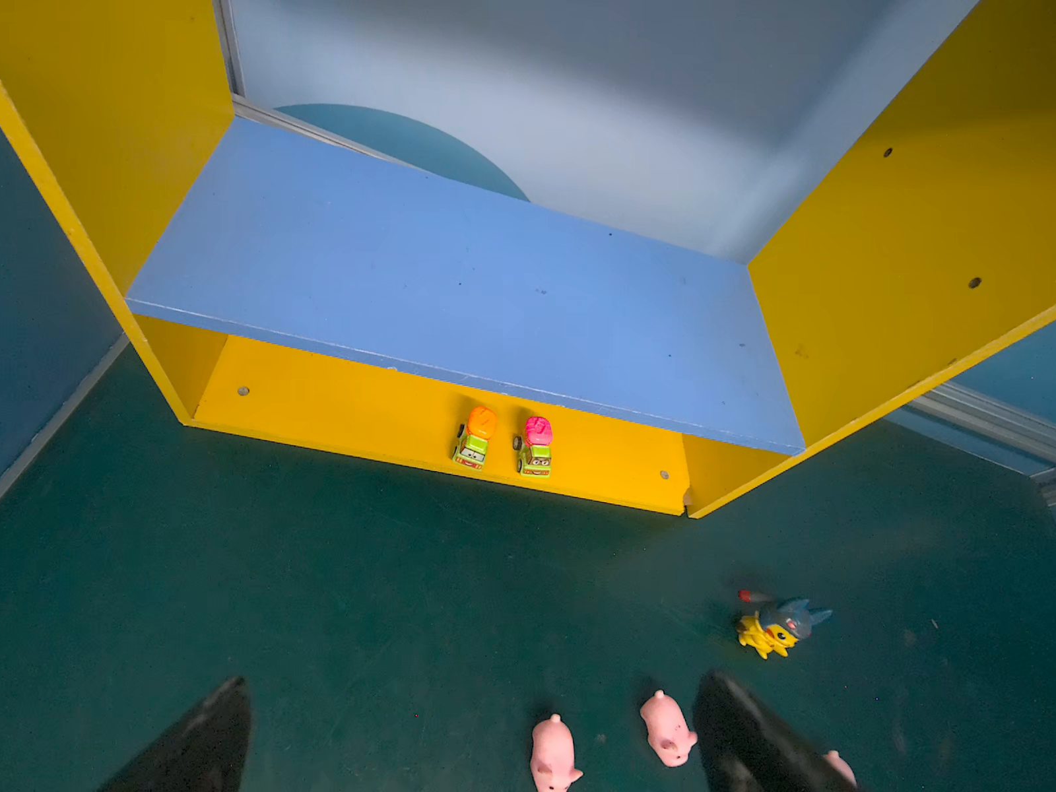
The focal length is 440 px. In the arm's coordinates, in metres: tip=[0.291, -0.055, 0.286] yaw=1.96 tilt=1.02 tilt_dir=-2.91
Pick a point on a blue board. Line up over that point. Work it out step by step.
Blue board: pixel (466, 288)
Spot straight below the gripper: (381, 705)
Gap right in the picture ≈ 0.027 m
Gap up in the picture ≈ 0.254 m
Picture right, in the arm's axes = (cos(yaw), sin(yaw)) = (cos(1.96), sin(1.96)) = (-0.379, 0.925)
Picture up, in the arm's axes = (-sin(yaw), cos(yaw)) = (-0.925, -0.379)
Move = gap right × picture right + gap up × picture up = 0.027 × (-0.379, 0.925) + 0.254 × (-0.925, -0.379) = (-0.245, -0.071) m
Goal = tip + move = (0.291, -0.055) + (-0.245, -0.071) = (0.046, -0.126) m
Length of the move = √((-0.245)² + (-0.071)²) = 0.255 m
Lined up already (within 0.02 m)? 0.255 ≥ 0.02, so no
